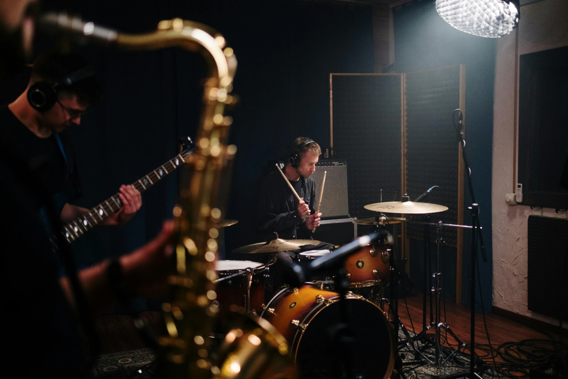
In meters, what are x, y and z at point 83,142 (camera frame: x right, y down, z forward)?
(-1.81, -0.42, 4.41)

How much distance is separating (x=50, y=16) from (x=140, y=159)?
404 cm

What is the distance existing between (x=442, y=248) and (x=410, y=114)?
150 centimetres

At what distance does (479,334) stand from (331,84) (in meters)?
2.90

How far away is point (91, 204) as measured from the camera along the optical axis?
4.44 metres

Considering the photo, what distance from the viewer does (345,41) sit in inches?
217

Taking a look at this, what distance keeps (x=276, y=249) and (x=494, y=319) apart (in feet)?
8.22

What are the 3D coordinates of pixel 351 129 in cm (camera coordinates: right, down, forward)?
(75, -67, 542)

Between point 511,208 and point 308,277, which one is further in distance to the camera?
point 511,208

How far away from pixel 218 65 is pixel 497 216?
4080 mm

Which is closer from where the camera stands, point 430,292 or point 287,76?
point 430,292

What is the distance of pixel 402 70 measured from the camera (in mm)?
5508

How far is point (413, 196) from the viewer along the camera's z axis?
5.35m

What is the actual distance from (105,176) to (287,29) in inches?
95.7

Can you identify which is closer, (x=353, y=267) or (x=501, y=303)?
(x=353, y=267)

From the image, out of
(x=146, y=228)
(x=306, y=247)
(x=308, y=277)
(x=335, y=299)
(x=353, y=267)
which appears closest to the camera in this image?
(x=308, y=277)

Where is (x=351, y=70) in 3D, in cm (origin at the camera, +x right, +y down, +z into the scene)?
(77, -136, 556)

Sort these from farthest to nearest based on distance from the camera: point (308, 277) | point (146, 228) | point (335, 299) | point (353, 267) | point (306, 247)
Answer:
point (146, 228)
point (306, 247)
point (353, 267)
point (335, 299)
point (308, 277)

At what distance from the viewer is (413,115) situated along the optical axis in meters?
5.32

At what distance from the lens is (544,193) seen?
4070 mm

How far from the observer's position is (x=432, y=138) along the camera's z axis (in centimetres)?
508

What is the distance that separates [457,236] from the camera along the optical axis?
4781mm

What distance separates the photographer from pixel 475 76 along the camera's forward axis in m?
4.61
